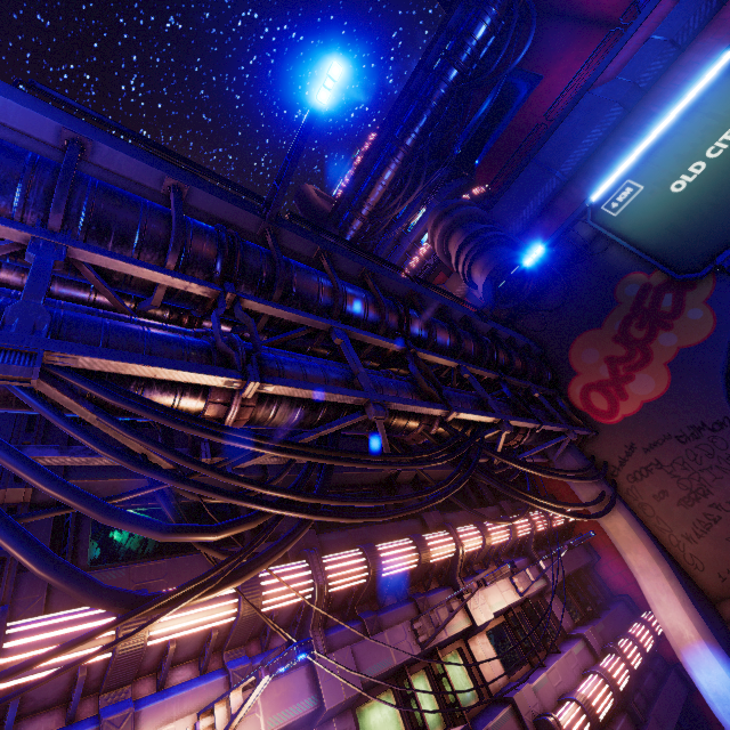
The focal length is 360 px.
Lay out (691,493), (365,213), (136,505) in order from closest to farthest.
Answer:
1. (136,505)
2. (691,493)
3. (365,213)

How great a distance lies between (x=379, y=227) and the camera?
147 feet

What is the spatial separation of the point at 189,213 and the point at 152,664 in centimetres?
809

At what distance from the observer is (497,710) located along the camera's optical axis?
28.4 feet

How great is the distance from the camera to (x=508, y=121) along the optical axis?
3488 cm

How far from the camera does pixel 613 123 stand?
1923 cm

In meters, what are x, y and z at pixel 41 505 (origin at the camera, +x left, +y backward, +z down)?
(5.88, -6.64, 2.56)

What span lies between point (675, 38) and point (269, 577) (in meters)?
27.9

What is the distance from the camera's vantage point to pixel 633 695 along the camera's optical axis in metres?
11.4

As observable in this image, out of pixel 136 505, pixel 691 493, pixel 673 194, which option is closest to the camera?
pixel 136 505

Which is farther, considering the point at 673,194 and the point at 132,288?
the point at 673,194

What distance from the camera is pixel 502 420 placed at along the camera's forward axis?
10.0m

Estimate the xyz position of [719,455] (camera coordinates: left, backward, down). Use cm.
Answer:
(-1251, -1289, 320)

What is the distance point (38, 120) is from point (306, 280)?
489 cm

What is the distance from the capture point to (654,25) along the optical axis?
18.7m

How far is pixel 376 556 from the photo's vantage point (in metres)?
8.82

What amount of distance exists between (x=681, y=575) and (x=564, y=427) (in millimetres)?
6216

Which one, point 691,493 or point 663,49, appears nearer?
point 691,493

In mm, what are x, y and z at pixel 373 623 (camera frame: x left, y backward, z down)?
(-198, -8461, 5989)

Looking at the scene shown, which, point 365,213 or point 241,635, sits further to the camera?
point 365,213

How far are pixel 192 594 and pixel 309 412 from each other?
11.1ft

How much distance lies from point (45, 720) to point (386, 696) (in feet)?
20.3

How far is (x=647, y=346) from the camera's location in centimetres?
1497
